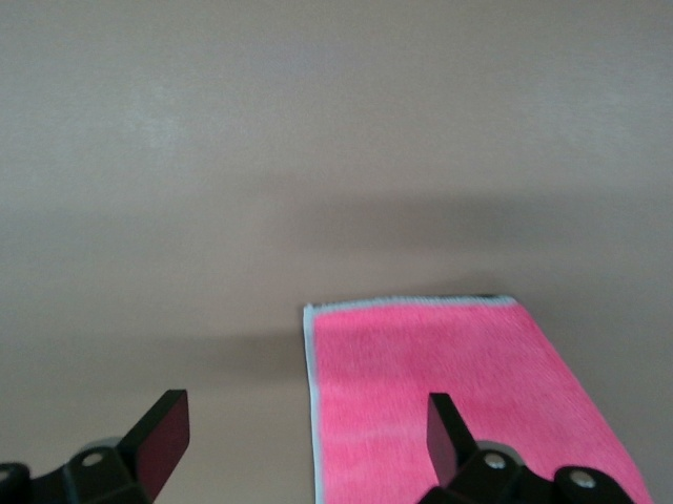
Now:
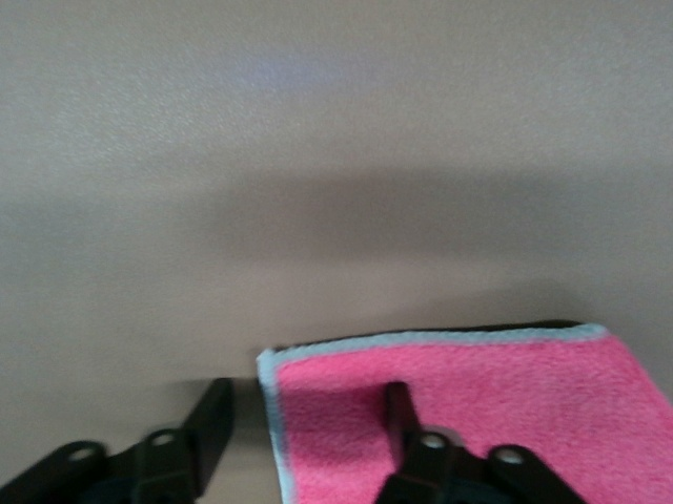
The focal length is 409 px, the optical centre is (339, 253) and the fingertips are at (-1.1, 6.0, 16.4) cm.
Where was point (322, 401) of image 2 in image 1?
[341, 341]
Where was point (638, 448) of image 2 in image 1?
[534, 376]
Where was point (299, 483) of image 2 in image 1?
[323, 395]
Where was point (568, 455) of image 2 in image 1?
[493, 381]
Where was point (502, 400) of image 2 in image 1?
[452, 344]
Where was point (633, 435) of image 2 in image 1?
[531, 366]
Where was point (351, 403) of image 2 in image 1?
[359, 342]
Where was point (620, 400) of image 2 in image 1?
[522, 344]
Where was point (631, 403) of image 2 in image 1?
[529, 346]
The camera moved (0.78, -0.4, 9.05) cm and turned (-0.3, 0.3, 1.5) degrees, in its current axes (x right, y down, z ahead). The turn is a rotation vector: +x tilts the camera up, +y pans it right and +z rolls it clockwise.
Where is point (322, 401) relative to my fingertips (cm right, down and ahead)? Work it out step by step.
Match in image 1: (341, 341)
Lens distortion: small
With the camera's turn undone = (341, 341) rotated by (0.3, -0.3, -1.5) degrees = (341, 339)
Shift in y = 339 - 401 = -62 px
Pixels from centre = 339 - 253 = 86 px
Depth = (focal length · move down - pixels from centre · move ahead) / shift = (409 · (-0.4) - 86 · 9.05) / (-62) = (-163.6 - 778.3) / (-62) = -941.9 / (-62) = 15.2 cm
Right of the camera = (x - centre x) · depth / focal length = (322 - 339) · 15.2 / 409 = -0.6 cm
Down from the camera = (y - centre y) · depth / focal length = (401 - 253) · 15.2 / 409 = 5.5 cm
From the fingertips = (right, down, depth) - fingertips = (-0.6, 5.5, 15.2) - (-1.1, 6.0, 16.4) = (0.5, -0.5, -1.2) cm
Would the fingertips close on that exact spot? yes
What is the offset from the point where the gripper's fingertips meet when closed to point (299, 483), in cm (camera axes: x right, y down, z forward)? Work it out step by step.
Match in image 1: (323, 395)
Lens distortion: small
With the camera's turn undone = (323, 395) rotated by (0.3, -0.3, -1.5) degrees = (325, 393)
Shift in y = 393 - 483 = -90 px
Pixels from centre = 393 - 253 = 140 px
Depth = (focal length · move down - pixels from centre · move ahead) / shift = (409 · (-0.4) - 140 · 9.05) / (-90) = (-163.6 - 1267) / (-90) = -1430.6 / (-90) = 15.9 cm
Right of the camera ≈ -1.6 cm
Down from the camera ≈ 9.1 cm
From the fingertips = (right, down, depth) - fingertips = (-1.6, 9.1, 15.9) - (-1.1, 6.0, 16.4) = (-0.5, 3.1, -0.5) cm
Would the fingertips close on that exact spot? no
